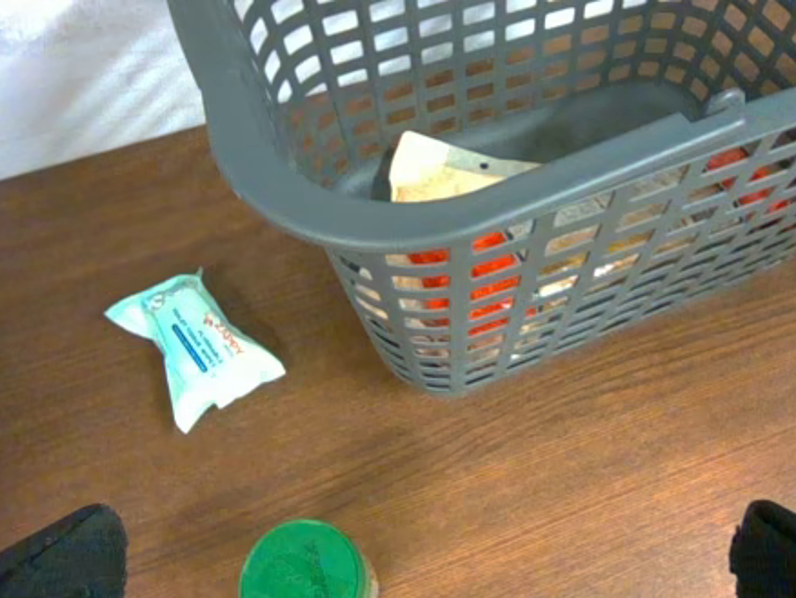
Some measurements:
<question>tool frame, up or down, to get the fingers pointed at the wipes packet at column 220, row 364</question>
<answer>down</answer>
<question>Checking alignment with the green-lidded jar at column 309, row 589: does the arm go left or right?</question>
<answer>left</answer>
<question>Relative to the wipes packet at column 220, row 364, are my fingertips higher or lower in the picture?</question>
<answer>lower</answer>
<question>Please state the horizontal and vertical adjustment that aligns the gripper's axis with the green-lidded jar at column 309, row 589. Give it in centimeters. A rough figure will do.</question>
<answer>left: 7 centimeters, then down: 19 centimeters</answer>
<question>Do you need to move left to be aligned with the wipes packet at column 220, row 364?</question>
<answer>yep</answer>
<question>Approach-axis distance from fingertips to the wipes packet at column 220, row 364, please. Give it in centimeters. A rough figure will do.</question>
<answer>31 centimeters</answer>
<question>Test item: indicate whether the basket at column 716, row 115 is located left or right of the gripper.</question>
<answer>right</answer>
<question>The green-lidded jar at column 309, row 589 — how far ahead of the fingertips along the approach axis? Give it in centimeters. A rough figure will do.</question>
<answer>15 centimeters</answer>
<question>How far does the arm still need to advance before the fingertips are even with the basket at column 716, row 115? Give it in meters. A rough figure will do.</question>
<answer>0.14 meters</answer>
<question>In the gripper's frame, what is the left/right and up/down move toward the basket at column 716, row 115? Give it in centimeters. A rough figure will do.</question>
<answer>right: 9 centimeters, then up: 5 centimeters</answer>
